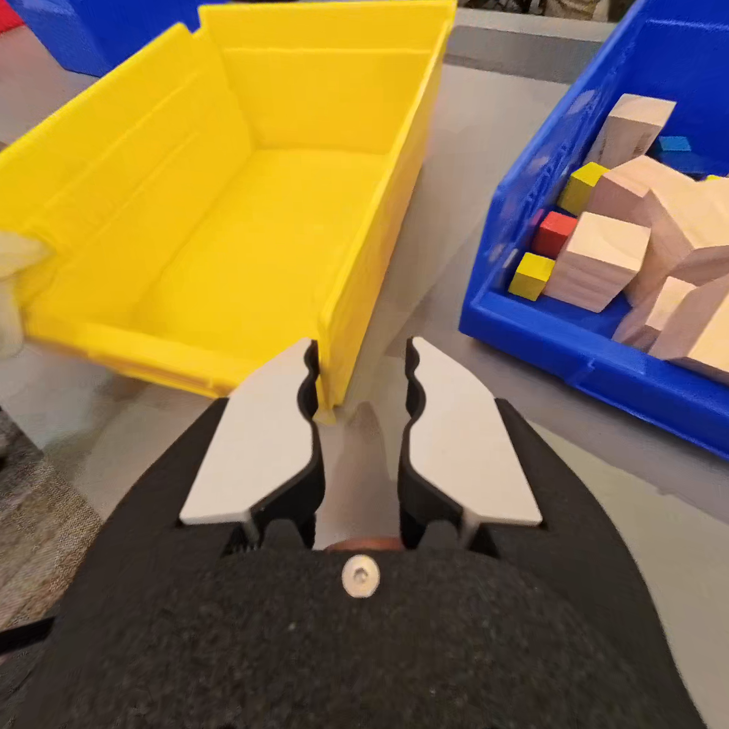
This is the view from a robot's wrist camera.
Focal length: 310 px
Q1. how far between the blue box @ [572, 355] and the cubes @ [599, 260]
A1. Straight line: 7.5 centimeters.

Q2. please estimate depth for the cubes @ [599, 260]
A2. 17.8 centimeters.

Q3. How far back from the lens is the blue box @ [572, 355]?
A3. The blue box @ [572, 355] sits about 14.5 centimeters away.

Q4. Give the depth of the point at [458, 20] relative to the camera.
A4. That's 45.6 centimeters.

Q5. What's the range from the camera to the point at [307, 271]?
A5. Close to 24.3 centimeters.

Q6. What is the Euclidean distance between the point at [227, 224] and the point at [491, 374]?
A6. Somewhere around 26.0 centimeters.

